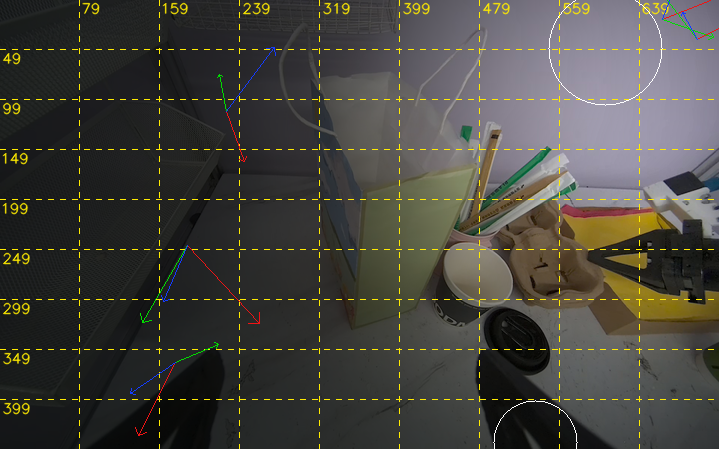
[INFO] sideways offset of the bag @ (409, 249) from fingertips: Right: 6 cm
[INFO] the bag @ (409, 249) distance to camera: 27 cm
